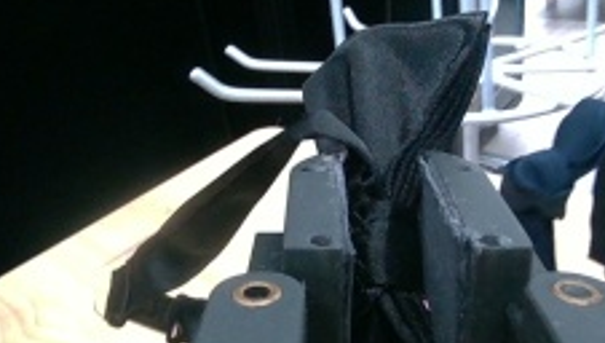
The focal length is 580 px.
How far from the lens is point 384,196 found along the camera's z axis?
10.1 centimetres

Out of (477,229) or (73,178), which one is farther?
(73,178)

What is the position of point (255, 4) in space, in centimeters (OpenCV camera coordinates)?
(-11.4, -41.6, 145.9)

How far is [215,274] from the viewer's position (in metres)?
0.47

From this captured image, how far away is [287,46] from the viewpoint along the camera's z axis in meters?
1.50

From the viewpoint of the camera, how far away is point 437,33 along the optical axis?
108 mm

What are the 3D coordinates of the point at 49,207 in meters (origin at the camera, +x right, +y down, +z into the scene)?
(-0.494, 0.071, 1.169)

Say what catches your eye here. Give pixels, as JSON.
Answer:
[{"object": "black bow tie", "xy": [400, 108]}]

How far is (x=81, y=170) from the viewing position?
1.21 metres

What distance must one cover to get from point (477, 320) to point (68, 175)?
1217 millimetres

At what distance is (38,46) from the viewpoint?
43.05 inches

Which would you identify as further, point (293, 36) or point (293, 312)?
point (293, 36)

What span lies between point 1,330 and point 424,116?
1.471 ft

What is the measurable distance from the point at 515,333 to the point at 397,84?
0.172 feet

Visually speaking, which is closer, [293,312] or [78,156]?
[293,312]

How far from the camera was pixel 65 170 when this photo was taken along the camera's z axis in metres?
1.18

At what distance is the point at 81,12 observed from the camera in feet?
3.75

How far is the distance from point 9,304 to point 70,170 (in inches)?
29.64
